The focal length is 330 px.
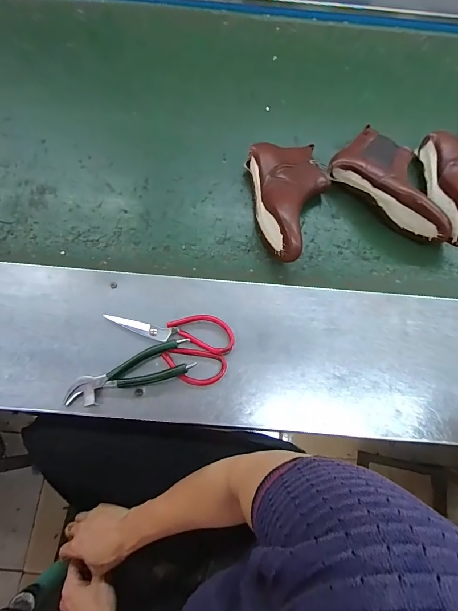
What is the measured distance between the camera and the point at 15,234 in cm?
61.3

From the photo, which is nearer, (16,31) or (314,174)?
(314,174)

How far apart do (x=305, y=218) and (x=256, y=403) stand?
1.209 ft

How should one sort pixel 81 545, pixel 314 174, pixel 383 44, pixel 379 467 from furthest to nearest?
pixel 379 467
pixel 383 44
pixel 314 174
pixel 81 545

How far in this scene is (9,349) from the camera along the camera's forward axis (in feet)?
1.707

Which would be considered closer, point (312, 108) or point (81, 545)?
point (81, 545)

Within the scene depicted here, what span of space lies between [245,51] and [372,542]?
952mm

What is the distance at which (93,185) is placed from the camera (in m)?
0.648

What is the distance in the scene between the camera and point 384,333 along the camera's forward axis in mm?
535

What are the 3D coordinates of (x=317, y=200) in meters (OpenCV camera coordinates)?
(0.178, -0.213, 0.673)

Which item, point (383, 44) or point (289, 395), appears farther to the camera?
point (383, 44)

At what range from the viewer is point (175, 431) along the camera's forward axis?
2.111ft

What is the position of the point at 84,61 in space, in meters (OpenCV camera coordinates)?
(-0.344, -0.579, 0.788)

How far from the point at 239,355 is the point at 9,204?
1.707 feet

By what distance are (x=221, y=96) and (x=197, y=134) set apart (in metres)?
0.120

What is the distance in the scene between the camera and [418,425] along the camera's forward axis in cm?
49.6

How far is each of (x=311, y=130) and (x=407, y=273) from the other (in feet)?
1.241

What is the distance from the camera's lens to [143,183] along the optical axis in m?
0.659

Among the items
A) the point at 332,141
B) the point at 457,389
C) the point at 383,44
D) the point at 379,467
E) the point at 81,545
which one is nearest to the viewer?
the point at 81,545

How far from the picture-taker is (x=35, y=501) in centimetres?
111.8

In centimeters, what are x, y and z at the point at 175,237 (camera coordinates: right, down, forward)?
(-10.0, -12.6, 62.0)

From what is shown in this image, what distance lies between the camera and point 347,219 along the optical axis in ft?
2.152

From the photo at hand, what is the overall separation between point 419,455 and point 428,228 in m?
1.119
